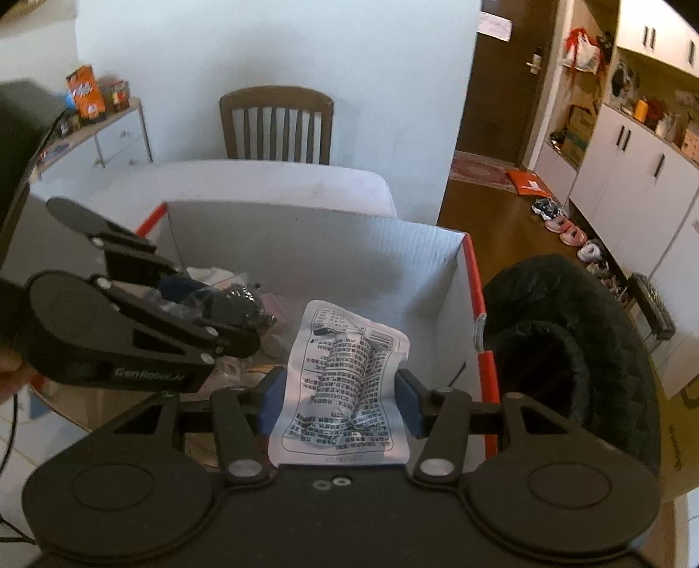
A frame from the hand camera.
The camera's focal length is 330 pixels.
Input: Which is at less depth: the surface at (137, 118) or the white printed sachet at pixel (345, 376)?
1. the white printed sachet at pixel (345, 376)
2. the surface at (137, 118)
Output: 1
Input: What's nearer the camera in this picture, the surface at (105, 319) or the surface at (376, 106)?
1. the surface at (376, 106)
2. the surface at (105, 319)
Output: 2
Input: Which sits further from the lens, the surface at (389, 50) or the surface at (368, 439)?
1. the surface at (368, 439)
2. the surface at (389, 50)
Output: 2
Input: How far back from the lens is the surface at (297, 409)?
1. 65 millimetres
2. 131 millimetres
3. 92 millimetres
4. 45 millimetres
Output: 2
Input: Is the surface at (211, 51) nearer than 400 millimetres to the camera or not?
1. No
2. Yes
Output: 1
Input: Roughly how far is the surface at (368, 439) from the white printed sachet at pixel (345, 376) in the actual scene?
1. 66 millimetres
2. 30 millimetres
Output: 2
